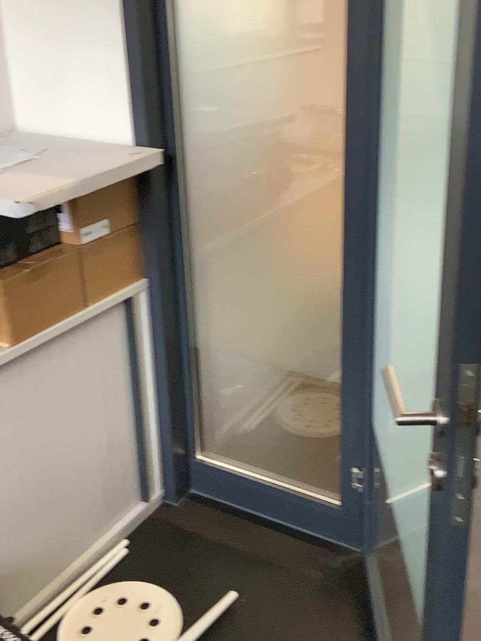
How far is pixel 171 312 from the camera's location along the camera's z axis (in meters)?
2.29

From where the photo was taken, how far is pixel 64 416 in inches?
81.7

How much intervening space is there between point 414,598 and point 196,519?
0.75m

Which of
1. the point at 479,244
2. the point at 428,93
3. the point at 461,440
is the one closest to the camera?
the point at 479,244

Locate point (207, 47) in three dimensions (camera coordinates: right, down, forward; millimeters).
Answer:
(-89, -718, 1960)

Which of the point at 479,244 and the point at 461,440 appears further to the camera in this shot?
the point at 461,440

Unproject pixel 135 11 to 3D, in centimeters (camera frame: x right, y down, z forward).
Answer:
(-27, -80, 193)

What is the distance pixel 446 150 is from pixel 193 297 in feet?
5.00

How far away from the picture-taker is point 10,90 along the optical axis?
221cm

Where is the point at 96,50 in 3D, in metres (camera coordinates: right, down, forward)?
(-0.39, -0.72, 2.01)

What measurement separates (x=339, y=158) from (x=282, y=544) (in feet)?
3.83

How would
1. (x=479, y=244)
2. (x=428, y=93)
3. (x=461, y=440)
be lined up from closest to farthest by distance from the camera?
(x=479, y=244)
(x=461, y=440)
(x=428, y=93)

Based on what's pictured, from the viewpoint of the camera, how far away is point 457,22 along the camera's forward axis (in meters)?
0.82

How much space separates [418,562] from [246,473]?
954 millimetres

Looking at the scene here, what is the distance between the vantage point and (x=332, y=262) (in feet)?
6.63

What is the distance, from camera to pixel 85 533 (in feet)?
7.43

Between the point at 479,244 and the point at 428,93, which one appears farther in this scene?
the point at 428,93

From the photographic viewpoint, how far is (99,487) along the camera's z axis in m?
2.28

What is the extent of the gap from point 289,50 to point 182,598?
4.83 feet

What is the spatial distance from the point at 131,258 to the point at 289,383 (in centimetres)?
119

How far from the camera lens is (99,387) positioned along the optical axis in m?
2.18

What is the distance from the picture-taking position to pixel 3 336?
1827mm
